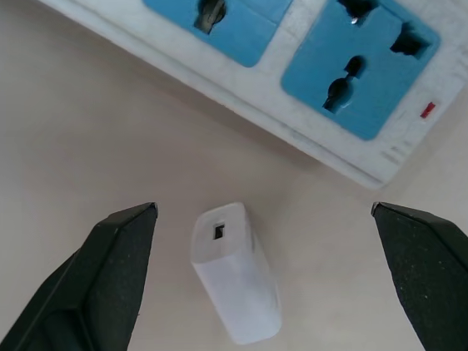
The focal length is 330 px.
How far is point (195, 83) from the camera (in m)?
0.095
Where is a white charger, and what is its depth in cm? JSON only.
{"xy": [236, 274], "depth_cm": 11.6}
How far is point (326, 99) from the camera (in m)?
0.101
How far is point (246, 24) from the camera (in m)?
0.089
